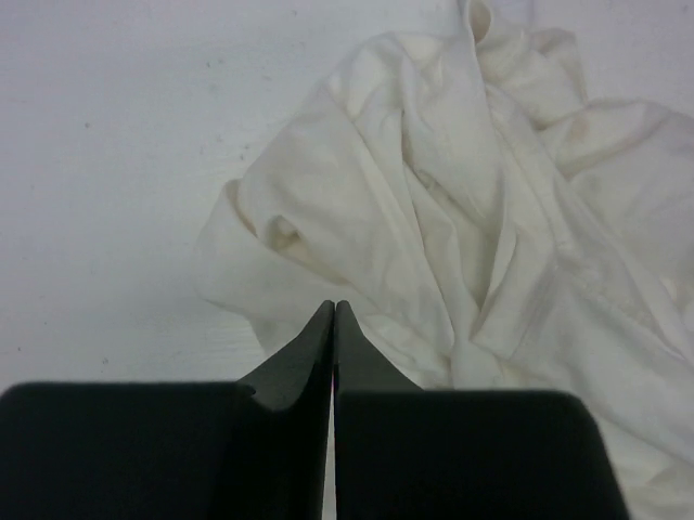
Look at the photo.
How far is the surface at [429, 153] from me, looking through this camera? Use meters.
0.206
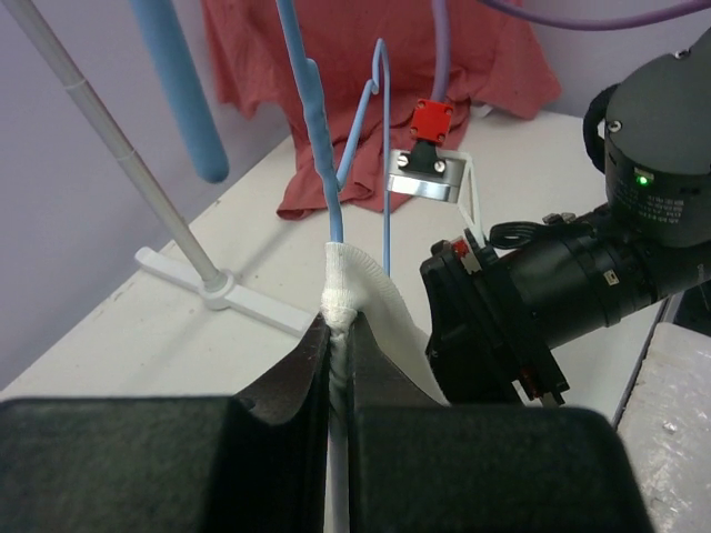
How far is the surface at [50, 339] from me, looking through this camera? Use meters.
0.682
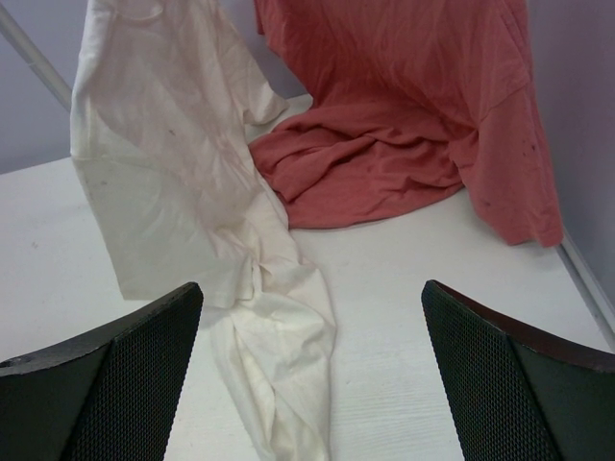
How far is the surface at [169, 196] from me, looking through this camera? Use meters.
0.361
